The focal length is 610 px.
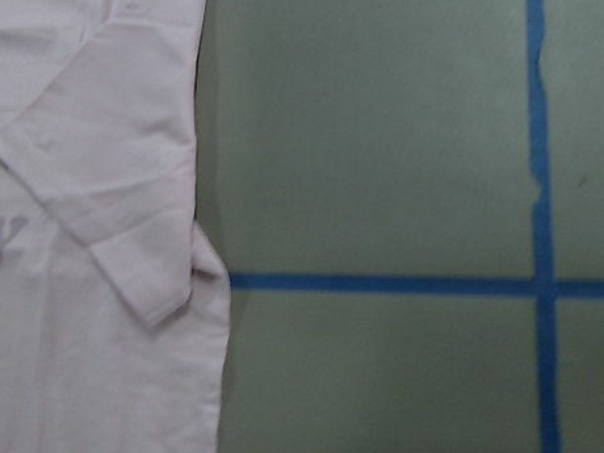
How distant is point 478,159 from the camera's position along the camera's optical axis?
327 mm

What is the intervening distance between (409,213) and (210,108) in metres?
0.138

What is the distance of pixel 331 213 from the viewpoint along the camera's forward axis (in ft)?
1.117

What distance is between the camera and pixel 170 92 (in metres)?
0.381

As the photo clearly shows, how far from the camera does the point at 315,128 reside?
0.354 metres

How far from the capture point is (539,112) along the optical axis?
0.325m

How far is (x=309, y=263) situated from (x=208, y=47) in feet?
0.505

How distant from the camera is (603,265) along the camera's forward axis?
0.986ft

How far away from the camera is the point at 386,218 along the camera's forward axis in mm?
332

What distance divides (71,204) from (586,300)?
0.300 m

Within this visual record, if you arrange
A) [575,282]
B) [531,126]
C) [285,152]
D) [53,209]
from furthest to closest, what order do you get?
[53,209] > [285,152] > [531,126] > [575,282]

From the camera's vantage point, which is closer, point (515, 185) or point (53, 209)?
point (515, 185)

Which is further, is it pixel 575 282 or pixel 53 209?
pixel 53 209

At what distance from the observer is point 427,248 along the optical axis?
1.062 ft

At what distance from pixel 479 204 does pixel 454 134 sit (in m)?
0.042

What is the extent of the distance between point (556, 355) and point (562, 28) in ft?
0.590

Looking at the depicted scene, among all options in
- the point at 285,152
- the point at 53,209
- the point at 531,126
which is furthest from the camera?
the point at 53,209

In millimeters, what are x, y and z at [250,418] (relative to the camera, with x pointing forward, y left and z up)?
(328, 28, -102)

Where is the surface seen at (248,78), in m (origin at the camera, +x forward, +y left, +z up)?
(0.371, 0.032, 0.091)

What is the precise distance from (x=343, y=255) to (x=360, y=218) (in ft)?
0.074

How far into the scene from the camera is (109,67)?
39.6 cm

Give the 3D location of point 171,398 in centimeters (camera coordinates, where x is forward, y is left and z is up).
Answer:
(33.9, 7.2, -9.5)

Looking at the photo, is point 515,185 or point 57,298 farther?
point 57,298
